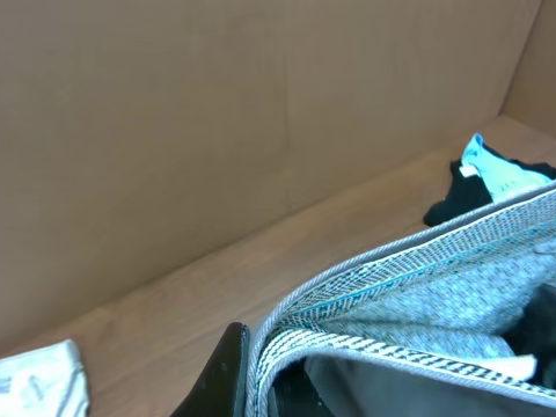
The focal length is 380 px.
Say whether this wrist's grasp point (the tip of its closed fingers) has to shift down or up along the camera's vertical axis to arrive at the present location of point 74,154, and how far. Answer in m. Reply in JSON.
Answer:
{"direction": "up", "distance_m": 0.108}

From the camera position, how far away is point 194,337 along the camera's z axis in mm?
660

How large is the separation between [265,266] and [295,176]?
19.4 centimetres

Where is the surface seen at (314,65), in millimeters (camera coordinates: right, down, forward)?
(59, -236, 625)

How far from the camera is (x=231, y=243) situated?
2.648 feet

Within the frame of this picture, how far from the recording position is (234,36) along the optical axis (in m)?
0.520

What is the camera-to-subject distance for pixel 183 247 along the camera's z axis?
0.732m

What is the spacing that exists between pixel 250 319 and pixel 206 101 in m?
0.385

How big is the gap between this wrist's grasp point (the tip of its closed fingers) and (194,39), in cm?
48.5

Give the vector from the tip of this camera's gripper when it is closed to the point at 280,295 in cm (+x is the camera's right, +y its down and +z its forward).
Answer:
(1.1, 13.1, 61.6)

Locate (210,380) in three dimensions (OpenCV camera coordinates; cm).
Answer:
(-1.2, 3.0, 6.4)

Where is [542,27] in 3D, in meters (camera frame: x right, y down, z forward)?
(0.607, -0.417, 0.894)

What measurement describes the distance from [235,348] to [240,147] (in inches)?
23.21

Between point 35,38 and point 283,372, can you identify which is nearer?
point 283,372

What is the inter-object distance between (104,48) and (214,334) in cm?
48.3

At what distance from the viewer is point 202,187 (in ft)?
2.167

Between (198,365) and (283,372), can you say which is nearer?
(283,372)

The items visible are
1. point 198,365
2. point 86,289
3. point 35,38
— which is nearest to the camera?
point 35,38

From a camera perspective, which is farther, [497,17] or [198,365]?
[497,17]

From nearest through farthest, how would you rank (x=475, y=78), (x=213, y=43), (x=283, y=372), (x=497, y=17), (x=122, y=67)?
1. (x=283, y=372)
2. (x=122, y=67)
3. (x=213, y=43)
4. (x=497, y=17)
5. (x=475, y=78)

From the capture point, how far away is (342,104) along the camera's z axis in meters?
0.715

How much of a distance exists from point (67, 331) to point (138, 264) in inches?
7.18

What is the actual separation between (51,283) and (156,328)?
0.198m

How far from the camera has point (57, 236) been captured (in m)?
0.565

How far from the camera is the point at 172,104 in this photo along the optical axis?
0.531m

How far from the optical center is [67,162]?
500 millimetres

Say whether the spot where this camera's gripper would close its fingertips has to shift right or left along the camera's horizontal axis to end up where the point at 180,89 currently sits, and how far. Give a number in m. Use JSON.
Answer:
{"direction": "left", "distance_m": 0.132}
